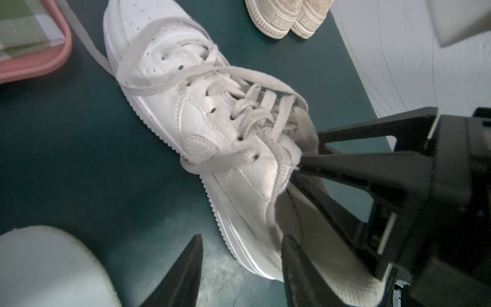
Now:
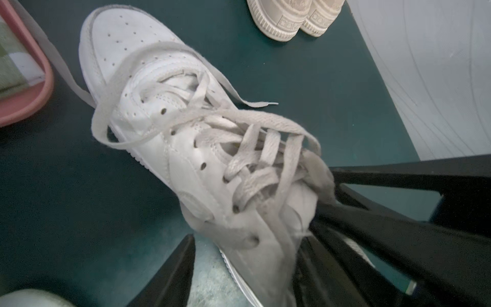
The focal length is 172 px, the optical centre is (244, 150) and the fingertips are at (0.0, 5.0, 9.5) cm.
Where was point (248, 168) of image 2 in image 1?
[251, 107]
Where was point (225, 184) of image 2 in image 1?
[231, 120]
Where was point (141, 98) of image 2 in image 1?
[162, 55]
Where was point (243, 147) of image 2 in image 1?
[247, 98]
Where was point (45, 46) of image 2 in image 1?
[67, 13]
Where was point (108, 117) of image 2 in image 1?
[130, 72]
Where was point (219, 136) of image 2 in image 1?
[228, 86]
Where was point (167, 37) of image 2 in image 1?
[184, 15]
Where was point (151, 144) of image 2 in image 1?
[166, 97]
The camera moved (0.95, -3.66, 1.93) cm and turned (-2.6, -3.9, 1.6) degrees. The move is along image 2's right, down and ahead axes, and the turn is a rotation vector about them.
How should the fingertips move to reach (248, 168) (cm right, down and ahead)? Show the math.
Same point in image 1: (251, 107)
Lens distortion: small
With the camera's turn undone = (251, 107) rotated by (2.6, 3.9, -1.6) degrees = (262, 98)
Disparity in y = 98 − 168 = -70 px
Pixels from centre = 98 − 150 = -52 px
Depth = (focal length × move down − pixels from centre × move ahead) / disparity = (172 × (-3.66) − (-52) × 1.93) / (-70) = (-629.52 − (-100.36)) / (-70) = -529.16 / (-70) = 7.6 cm
Right of the camera = (x − centre x) × depth / focal length = (248 − 244) × 7.6 / 172 = 0.2 cm
Down from the camera = (y − centre y) × depth / focal length = (168 − 150) × 7.6 / 172 = 0.8 cm
Offset = (right, down, depth) − fingertips = (0.2, 0.8, 7.6) − (0.0, 5.0, 9.5) = (0.2, -4.2, -1.9) cm
Is that point where the fingertips would close? no
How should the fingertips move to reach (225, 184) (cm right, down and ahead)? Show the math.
Same point in image 1: (231, 120)
Lens distortion: small
With the camera's turn undone = (231, 120) rotated by (2.6, 3.9, -1.6) degrees = (242, 112)
Disparity in y = 112 − 184 = -72 px
Pixels from centre = 112 − 150 = -38 px
Depth = (focal length × move down − pixels from centre × move ahead) / disparity = (172 × (-3.66) − (-38) × 1.93) / (-72) = (-629.52 − (-73.34)) / (-72) = -556.18 / (-72) = 7.7 cm
Right of the camera = (x − centre x) × depth / focal length = (225 − 244) × 7.7 / 172 = -0.9 cm
Down from the camera = (y − centre y) × depth / focal length = (184 − 150) × 7.7 / 172 = 1.5 cm
Offset = (right, down, depth) − fingertips = (-0.9, 1.5, 7.7) − (0.0, 5.0, 9.5) = (-0.9, -3.5, -1.8) cm
Is that point where the fingertips would close? no
